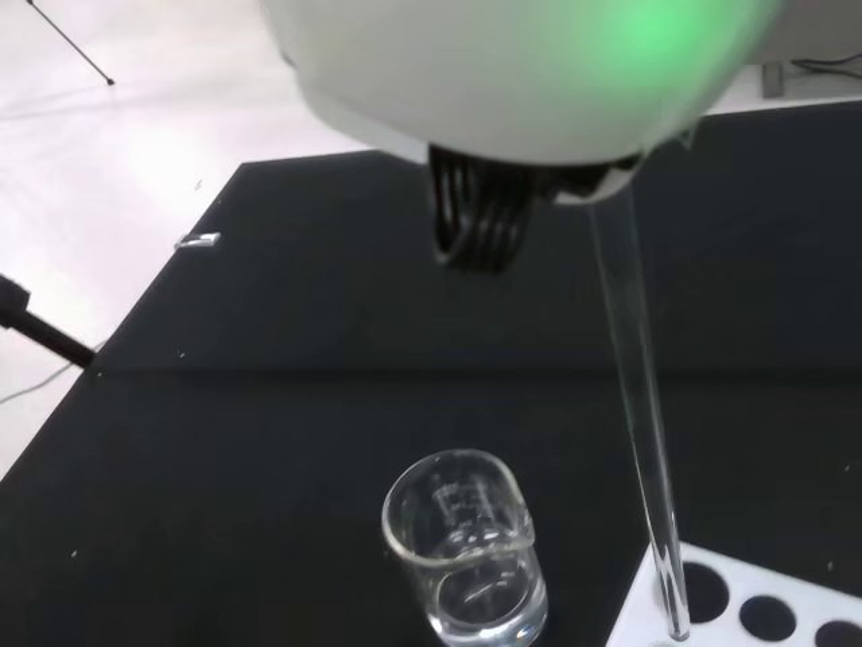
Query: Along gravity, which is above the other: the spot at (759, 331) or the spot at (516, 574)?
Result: The spot at (516, 574)
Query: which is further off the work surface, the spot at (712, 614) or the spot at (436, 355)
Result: The spot at (712, 614)
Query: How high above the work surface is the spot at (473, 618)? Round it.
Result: 1 inch
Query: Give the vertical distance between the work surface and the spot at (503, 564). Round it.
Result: 1 inch
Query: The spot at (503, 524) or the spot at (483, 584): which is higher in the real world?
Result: The spot at (503, 524)
